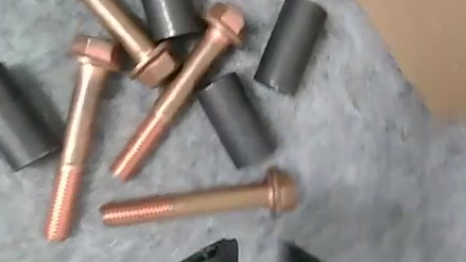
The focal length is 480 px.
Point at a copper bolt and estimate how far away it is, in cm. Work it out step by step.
Pixel: (224, 18)
Endpoints: (132, 175), (236, 9)
Span in the image = sqrt((236 - 132)^2 + (175 - 9)^2) = 196 px
True span: about 7.3 cm
Distance from the camera = focal length * true span / span in the image = 480 * 7.3 / 196 = 17.9 cm
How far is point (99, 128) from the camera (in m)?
0.181
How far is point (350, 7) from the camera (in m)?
0.202
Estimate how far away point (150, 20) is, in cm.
16.9
